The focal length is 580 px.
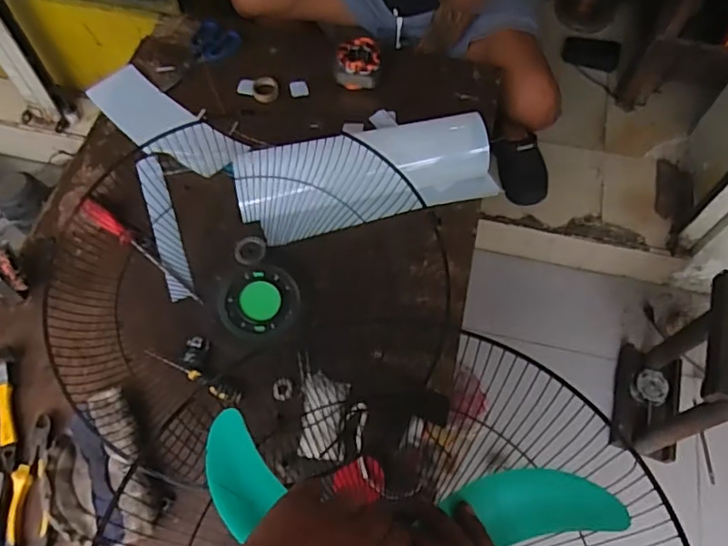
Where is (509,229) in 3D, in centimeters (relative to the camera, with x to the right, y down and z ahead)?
(38.2, -11.3, 151.3)

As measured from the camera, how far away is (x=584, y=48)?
5.764 ft

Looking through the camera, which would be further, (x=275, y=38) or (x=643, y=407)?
(x=643, y=407)

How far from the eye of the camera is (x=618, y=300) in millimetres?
1567

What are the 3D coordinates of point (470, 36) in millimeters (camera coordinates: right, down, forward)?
(223, -494, 1205)

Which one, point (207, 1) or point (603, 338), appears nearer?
point (207, 1)

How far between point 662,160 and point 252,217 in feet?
4.122

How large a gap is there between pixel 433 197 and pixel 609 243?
2.650ft

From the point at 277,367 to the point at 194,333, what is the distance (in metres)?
0.121

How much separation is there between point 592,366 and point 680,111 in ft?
2.459

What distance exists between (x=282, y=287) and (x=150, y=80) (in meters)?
0.479

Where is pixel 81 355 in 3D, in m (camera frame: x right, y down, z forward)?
(-0.379, 0.111, 0.774)

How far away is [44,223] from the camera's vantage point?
862 mm

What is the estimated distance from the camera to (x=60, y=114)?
1.538 m

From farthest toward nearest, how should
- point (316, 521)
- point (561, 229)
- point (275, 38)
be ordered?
point (561, 229) > point (275, 38) > point (316, 521)

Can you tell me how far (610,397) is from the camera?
1.433m

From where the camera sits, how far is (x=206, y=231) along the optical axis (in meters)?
0.860

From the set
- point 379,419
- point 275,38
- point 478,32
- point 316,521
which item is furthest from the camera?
point 478,32

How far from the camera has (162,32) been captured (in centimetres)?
106.1

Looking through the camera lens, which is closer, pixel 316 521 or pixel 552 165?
pixel 316 521

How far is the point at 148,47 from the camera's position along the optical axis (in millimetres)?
1035

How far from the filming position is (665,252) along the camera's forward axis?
1.468 meters

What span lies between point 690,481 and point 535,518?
110.7 cm
